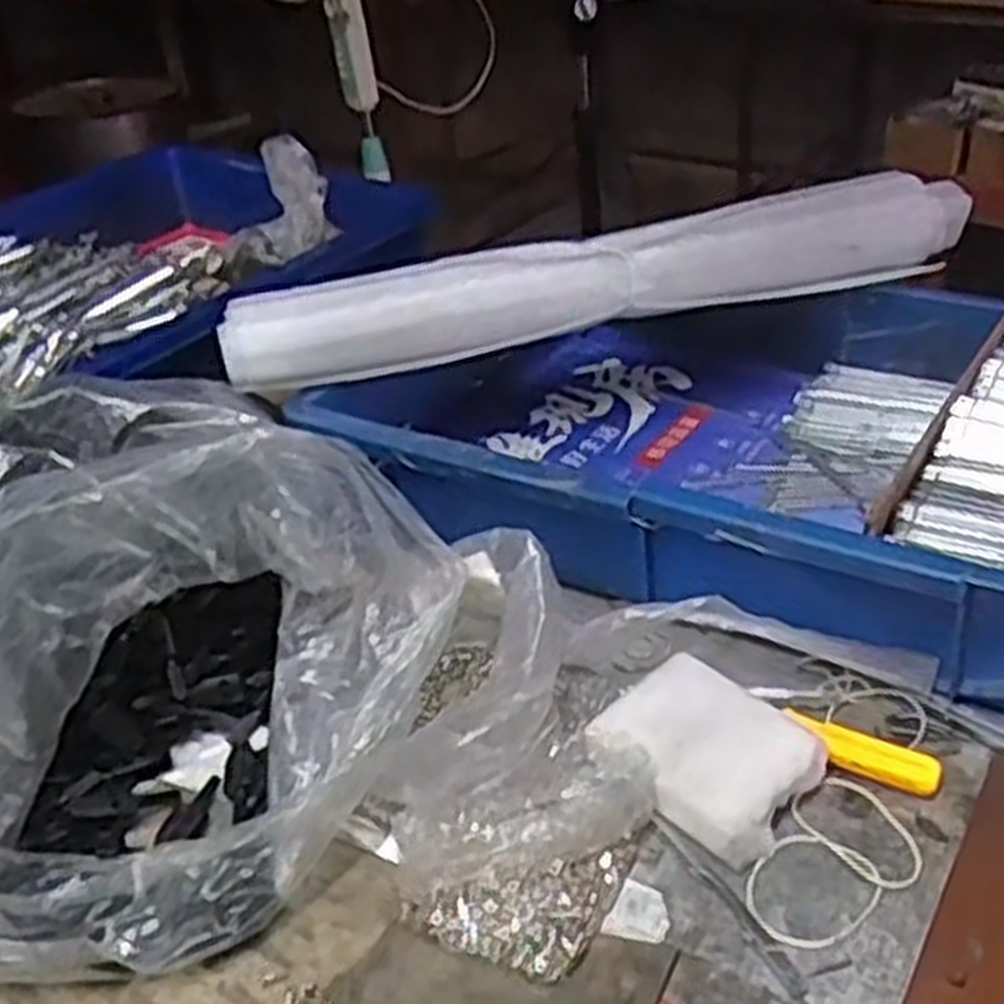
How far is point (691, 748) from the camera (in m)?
0.457
